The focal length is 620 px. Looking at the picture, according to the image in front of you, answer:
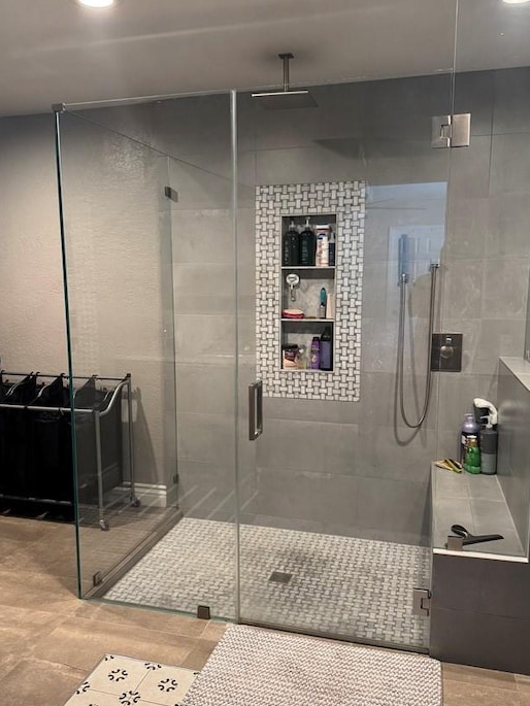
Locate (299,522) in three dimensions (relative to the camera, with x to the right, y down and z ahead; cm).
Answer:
(16, 79, 288)

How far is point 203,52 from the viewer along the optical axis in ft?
8.92

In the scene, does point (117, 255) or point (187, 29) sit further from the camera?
point (117, 255)

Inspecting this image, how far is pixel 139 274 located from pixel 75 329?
41cm

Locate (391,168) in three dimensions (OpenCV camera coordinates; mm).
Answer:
(509, -744, 2545)

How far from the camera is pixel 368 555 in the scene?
9.16ft

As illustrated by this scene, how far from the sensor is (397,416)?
9.02 feet

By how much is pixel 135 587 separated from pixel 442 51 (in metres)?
2.76

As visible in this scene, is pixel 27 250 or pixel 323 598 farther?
pixel 27 250

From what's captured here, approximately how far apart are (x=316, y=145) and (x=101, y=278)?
114cm

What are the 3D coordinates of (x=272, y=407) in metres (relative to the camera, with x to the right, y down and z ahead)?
(0.03, 0.25, 2.82)

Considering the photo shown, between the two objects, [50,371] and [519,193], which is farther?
[50,371]

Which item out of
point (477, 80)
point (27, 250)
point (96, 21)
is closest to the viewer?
point (96, 21)

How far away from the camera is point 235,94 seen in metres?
2.59

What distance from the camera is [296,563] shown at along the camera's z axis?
2848mm

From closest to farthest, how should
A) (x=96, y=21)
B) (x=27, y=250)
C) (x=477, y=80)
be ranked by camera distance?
1. (x=96, y=21)
2. (x=477, y=80)
3. (x=27, y=250)

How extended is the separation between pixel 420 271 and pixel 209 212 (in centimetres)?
100

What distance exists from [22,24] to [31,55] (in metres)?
0.35

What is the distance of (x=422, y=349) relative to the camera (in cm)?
269

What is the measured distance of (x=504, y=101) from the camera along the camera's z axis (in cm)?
295

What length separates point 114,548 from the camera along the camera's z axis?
3037 millimetres

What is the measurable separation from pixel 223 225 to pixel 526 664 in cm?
217

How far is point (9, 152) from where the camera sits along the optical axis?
12.7 feet
